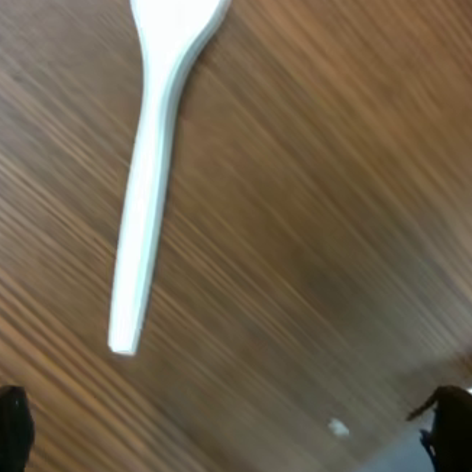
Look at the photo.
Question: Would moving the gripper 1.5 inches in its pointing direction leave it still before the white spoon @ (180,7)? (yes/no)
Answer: yes

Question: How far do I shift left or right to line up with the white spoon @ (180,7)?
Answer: left 1.6 centimeters

